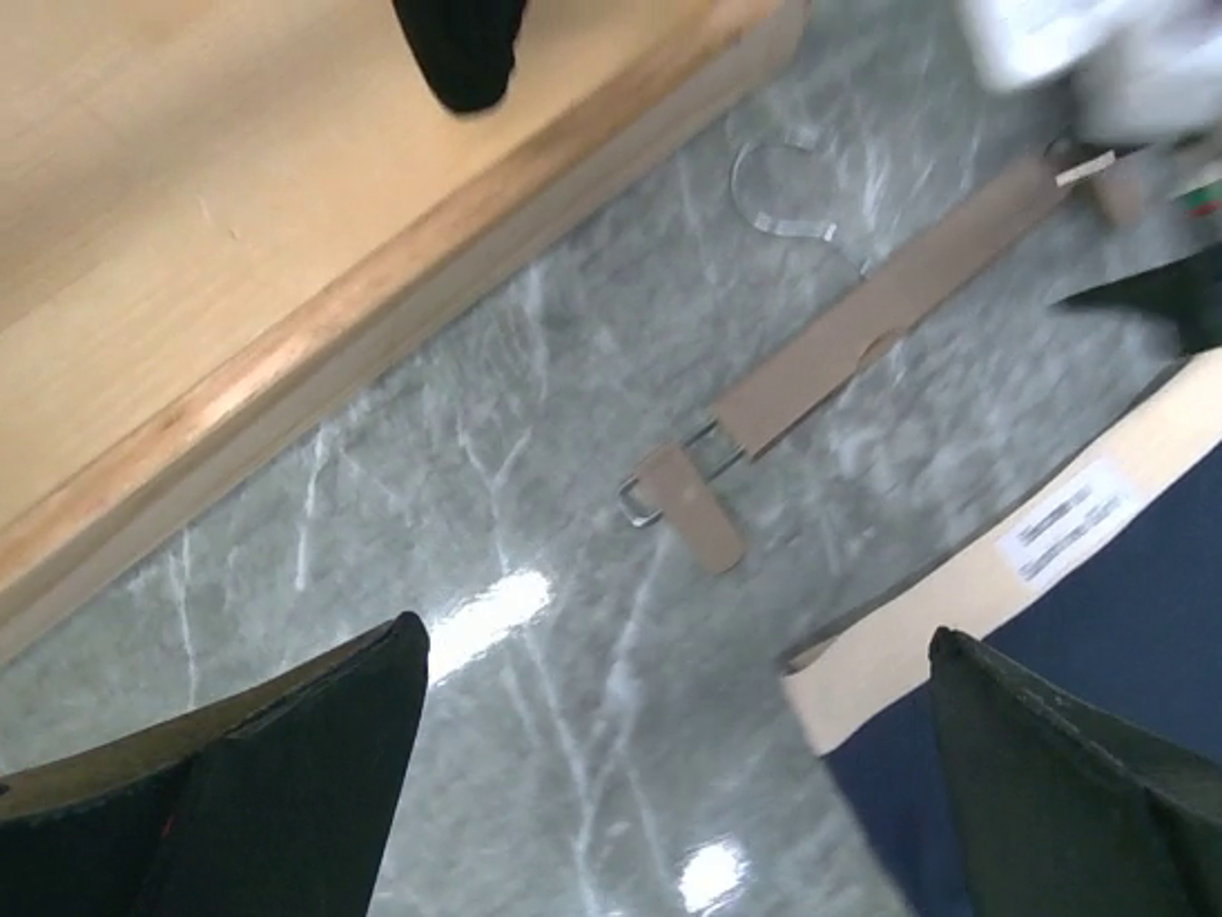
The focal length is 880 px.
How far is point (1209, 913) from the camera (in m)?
0.07
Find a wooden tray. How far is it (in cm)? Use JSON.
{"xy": [246, 201], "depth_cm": 34.7}
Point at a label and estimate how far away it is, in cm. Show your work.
Location: (1082, 514)
Edges: (1046, 496), (1094, 552)
Size in the image = √((1094 - 1046)² + (552 - 496)²) = 74 px
Physical size ≈ 3.1 cm
Depth = focal length · physical size / size in the image = 880 · 3.1 / 74 = 36.9 cm
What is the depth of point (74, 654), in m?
0.33
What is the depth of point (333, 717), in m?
0.11
